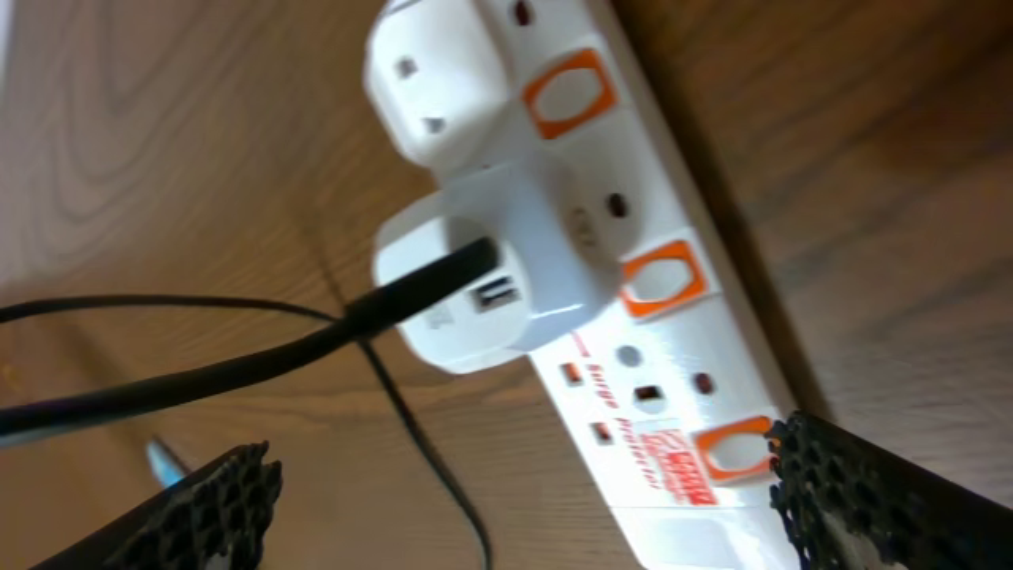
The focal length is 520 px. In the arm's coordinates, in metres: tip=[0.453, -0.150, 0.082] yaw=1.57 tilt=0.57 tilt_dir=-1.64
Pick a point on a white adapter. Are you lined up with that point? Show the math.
White adapter: pixel (550, 287)
Spot straight below the gripper: (628, 330)
Offset right in the picture ≈ -0.009 m
Offset up in the picture ≈ 0.022 m
Picture right, in the arm's axes = (cos(yaw), sin(yaw)) = (cos(1.57), sin(1.57)) = (0.001, 1.000)
Picture up, in the arm's axes = (-sin(yaw), cos(yaw)) = (-1.000, 0.001)
Move = offset right × picture right + offset up × picture up = -0.009 × (0.001, 1.000) + 0.022 × (-1.000, 0.001) = (-0.022, -0.009) m
New position = tip + move = (0.453, -0.150) + (-0.022, -0.009) = (0.431, -0.159) m
Distance to move = √((-0.022)² + (-0.009)²) = 0.024 m
Lined up (within 0.02 m)? 0.024 ≥ 0.02, so no
